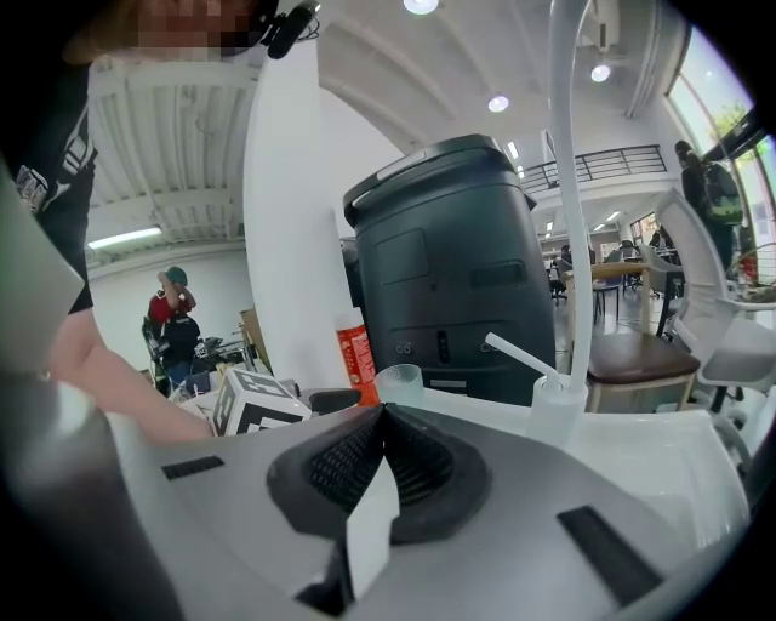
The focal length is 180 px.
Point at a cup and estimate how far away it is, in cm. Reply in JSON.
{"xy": [394, 391], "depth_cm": 26.8}
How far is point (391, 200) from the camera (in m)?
0.451
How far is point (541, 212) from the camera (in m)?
3.673
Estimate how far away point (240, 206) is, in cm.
193.7
